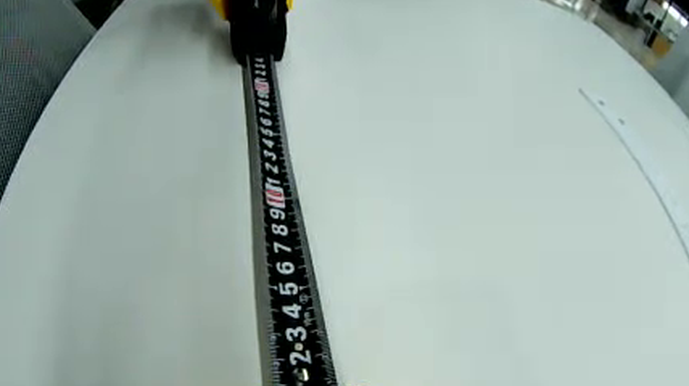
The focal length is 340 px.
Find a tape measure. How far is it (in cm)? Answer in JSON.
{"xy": [303, 380], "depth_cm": 11.2}
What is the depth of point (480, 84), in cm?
26.2
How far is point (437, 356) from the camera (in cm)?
13.2
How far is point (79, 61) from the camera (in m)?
0.285
